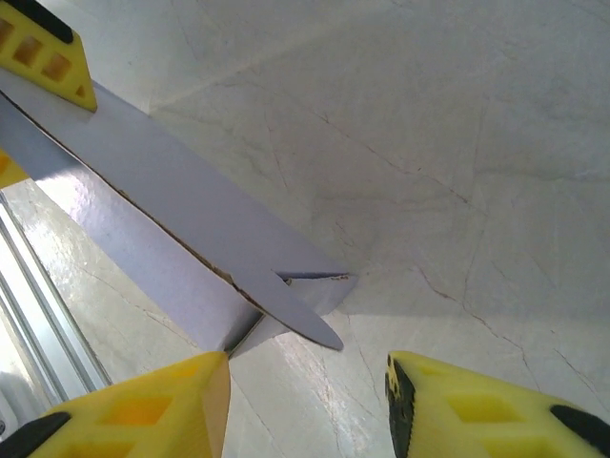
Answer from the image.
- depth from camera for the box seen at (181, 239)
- 108mm
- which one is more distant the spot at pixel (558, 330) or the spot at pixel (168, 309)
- The spot at pixel (558, 330)
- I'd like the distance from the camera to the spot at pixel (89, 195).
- 125mm
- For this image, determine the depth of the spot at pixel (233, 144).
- 260mm
